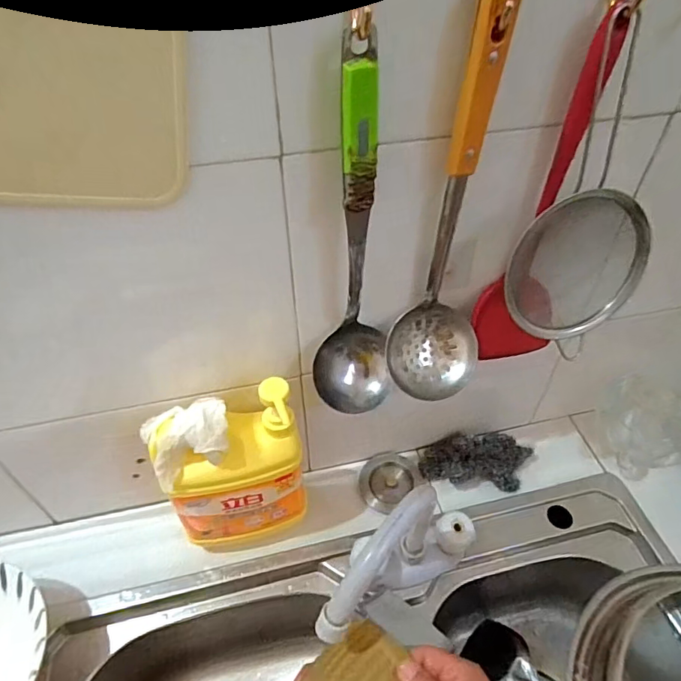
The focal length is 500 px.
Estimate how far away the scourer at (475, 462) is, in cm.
68.7
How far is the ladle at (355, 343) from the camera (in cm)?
41.5
